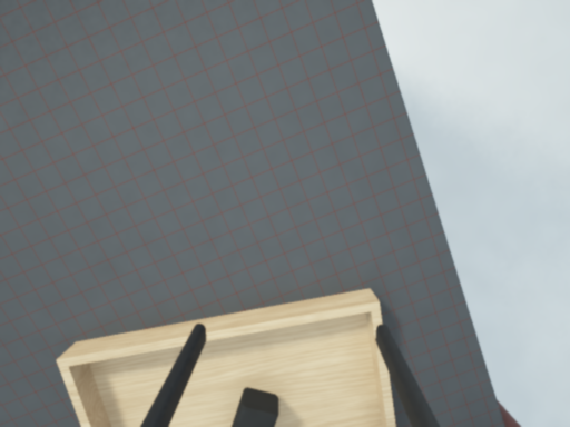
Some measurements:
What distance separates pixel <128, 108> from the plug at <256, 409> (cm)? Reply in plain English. Best guess: 24.5 centimeters.
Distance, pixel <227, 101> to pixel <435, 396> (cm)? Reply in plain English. Just about 30.2 centimeters.
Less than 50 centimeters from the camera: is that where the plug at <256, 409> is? Yes.
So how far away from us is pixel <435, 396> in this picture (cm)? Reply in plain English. Roughly 25.5 centimeters from the viewpoint.
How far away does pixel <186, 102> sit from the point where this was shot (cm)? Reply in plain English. It's 20.5 centimeters away.
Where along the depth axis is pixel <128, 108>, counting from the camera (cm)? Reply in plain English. 20.5 centimeters or so.
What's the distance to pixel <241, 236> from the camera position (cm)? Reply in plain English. Pixel <241, 236> sits about 22.4 centimeters away.
